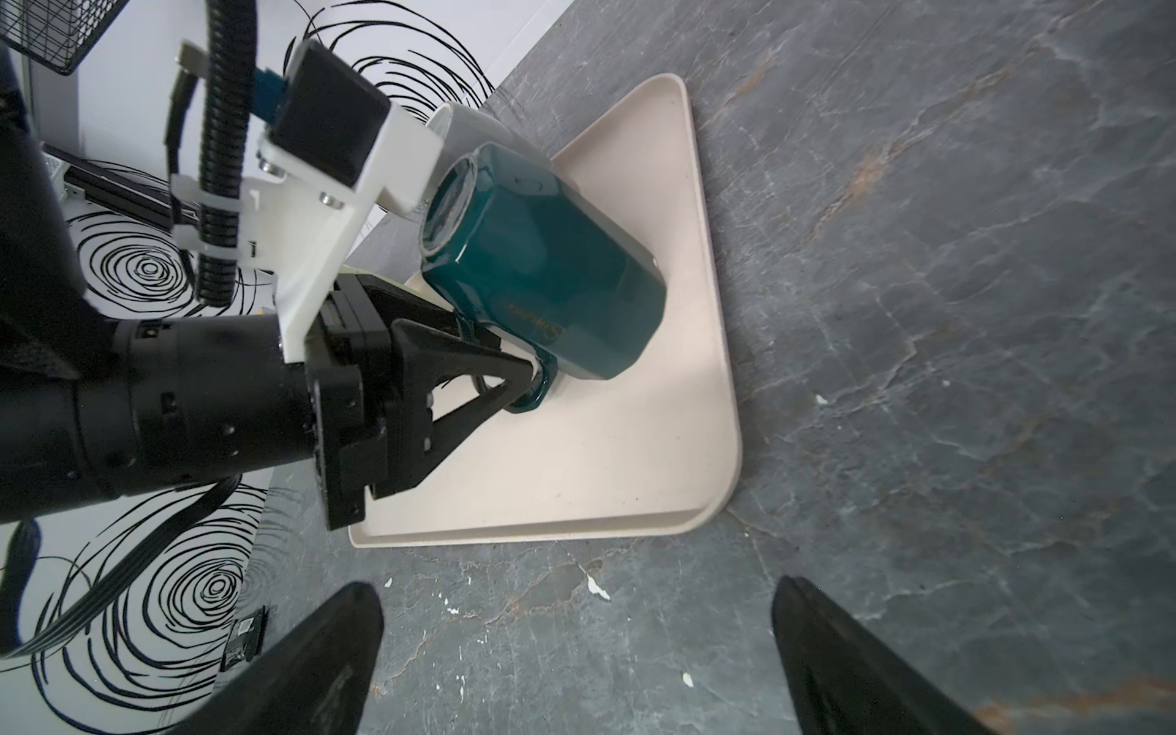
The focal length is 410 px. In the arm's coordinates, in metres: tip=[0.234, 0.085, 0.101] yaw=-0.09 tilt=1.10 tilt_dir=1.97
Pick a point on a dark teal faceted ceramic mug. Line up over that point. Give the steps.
Dark teal faceted ceramic mug: at (547, 279)
Spot straight below the gripper: (747, 591)
Error right in the picture ~ -0.041 m
Error up in the picture ~ 0.117 m
Picture right, in the arm's axes = (cos(yaw), sin(yaw)) = (cos(-0.09), sin(-0.09)) = (0.996, -0.090)
Picture up, in the arm's axes = (-sin(yaw), cos(yaw)) = (0.090, 0.996)
Move = error right * picture right + error up * picture up = -0.041 * (0.996, -0.090) + 0.117 * (0.090, 0.996) = (-0.030, 0.120) m
Target = tip + move = (0.234, 0.085) + (-0.030, 0.120) = (0.204, 0.205) m
Length of the move = sqrt((-0.030)**2 + 0.120**2) = 0.124 m
Lined up already (within 0.02 m)? 0.124 >= 0.02, so no
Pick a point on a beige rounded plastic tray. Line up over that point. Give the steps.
Beige rounded plastic tray: at (636, 458)
Spot straight below the gripper: (747, 591)
Error right in the picture ~ -0.046 m
Error up in the picture ~ 0.055 m
Picture right, in the arm's axes = (cos(yaw), sin(yaw)) = (cos(-0.09), sin(-0.09)) = (0.996, -0.090)
Picture up, in the arm's axes = (-sin(yaw), cos(yaw)) = (0.090, 0.996)
Move = error right * picture right + error up * picture up = -0.046 * (0.996, -0.090) + 0.055 * (0.090, 0.996) = (-0.041, 0.059) m
Target = tip + move = (0.234, 0.085) + (-0.041, 0.059) = (0.193, 0.144) m
Length of the move = sqrt((-0.041)**2 + 0.059**2) = 0.072 m
Lined up already (within 0.02 m)? 0.072 >= 0.02, so no
